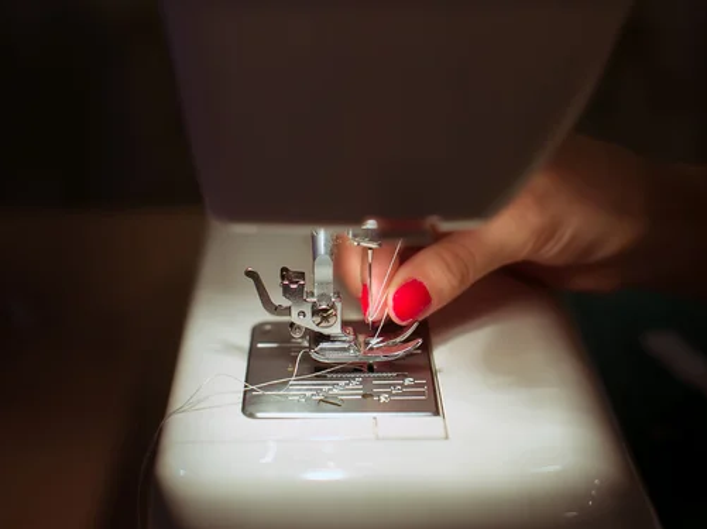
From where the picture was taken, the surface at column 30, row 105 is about 73.5 cm away.
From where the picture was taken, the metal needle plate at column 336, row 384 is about 54.0 cm away.
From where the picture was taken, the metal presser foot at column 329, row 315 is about 54.2 cm away.
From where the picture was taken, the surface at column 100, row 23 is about 71.1 cm away.
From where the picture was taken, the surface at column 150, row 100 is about 74.7 cm away.
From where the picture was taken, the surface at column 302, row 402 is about 53.1 cm away.
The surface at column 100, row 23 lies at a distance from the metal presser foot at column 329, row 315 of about 26.6 cm.
